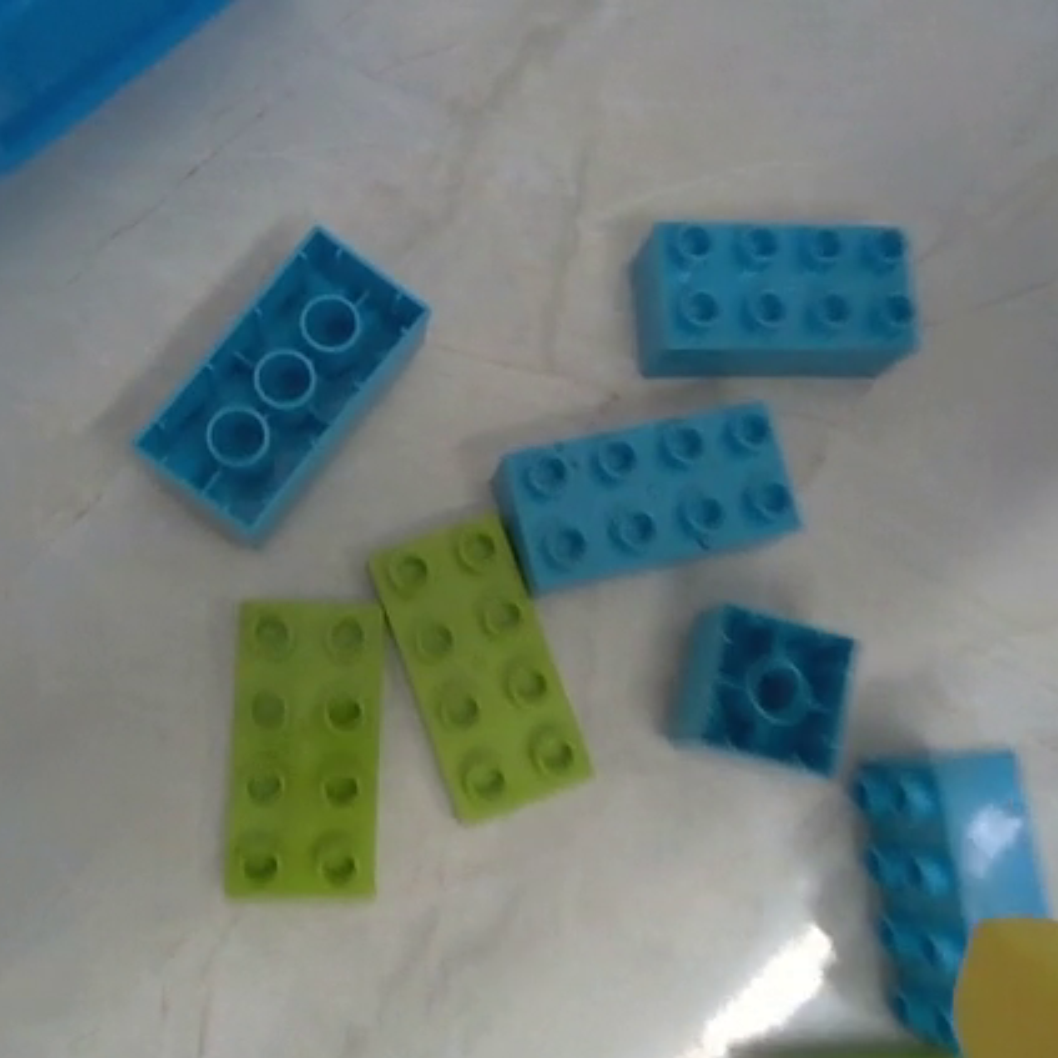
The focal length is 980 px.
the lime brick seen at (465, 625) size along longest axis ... 6cm
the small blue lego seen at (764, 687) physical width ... 4cm
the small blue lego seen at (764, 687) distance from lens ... 22cm
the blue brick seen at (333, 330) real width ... 3cm
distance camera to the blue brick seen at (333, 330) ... 22cm
